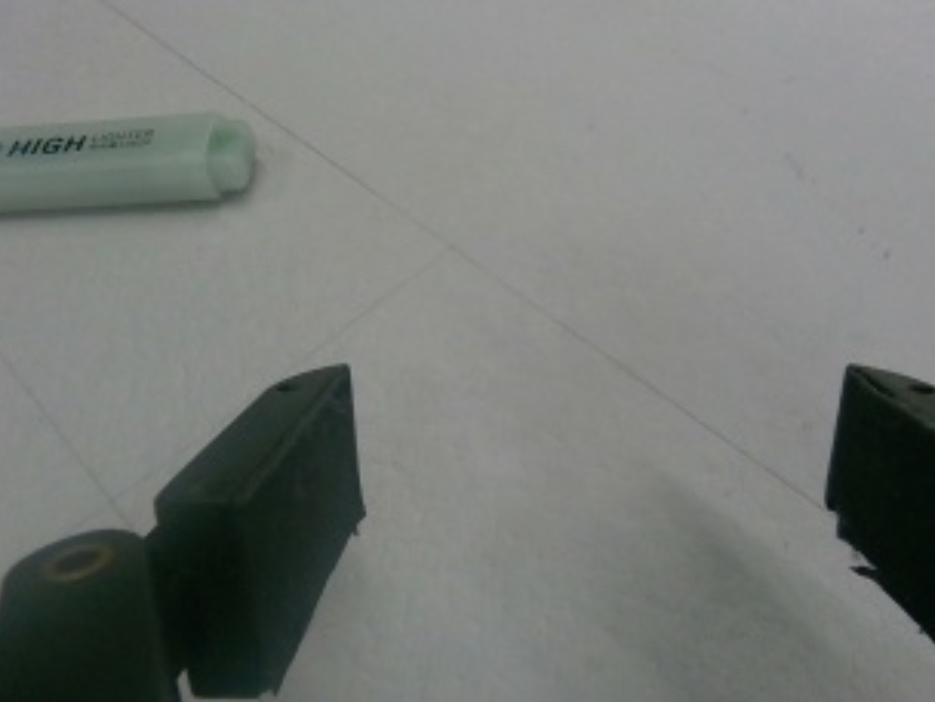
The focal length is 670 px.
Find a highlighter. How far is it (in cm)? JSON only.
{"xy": [69, 164], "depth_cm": 16.8}
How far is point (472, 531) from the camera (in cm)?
12.8
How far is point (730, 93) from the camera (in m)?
0.205
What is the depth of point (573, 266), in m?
0.166
